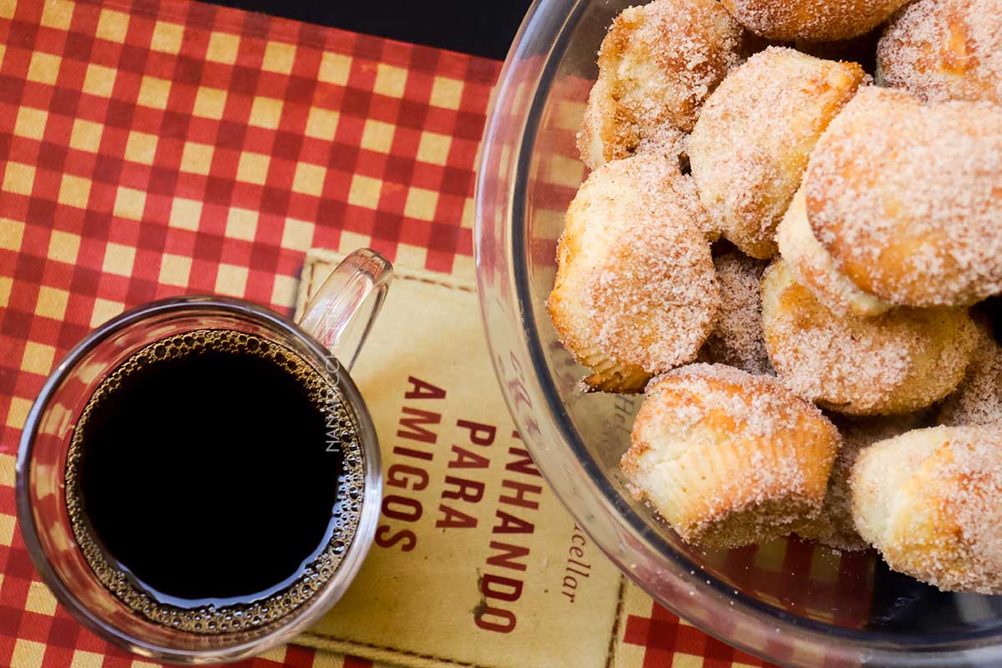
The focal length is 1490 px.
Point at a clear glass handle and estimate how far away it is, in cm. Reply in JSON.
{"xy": [349, 305], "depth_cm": 31.9}
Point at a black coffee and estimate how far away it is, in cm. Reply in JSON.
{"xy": [214, 480], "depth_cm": 32.8}
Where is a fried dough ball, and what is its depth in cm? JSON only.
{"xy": [633, 275], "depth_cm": 28.2}
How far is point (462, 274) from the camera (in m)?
0.35
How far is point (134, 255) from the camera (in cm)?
34.7
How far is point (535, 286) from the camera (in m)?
0.30
